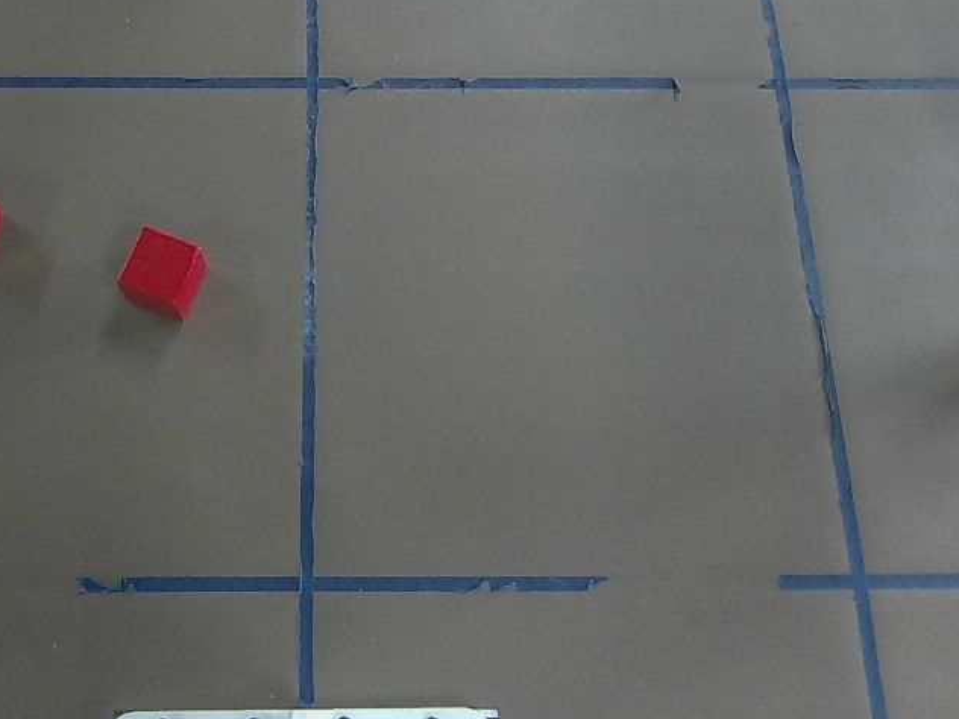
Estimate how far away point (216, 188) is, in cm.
86.1
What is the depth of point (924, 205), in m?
0.861
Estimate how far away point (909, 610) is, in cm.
75.5
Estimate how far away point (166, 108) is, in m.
0.891
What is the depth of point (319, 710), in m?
0.716
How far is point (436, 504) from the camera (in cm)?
77.7
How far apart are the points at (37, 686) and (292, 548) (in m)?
0.196
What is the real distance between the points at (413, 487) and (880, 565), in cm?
33.9
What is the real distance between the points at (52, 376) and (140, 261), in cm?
11.5
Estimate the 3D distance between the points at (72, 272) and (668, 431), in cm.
47.4
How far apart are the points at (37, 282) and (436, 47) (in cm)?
38.2
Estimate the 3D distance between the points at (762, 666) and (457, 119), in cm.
46.5
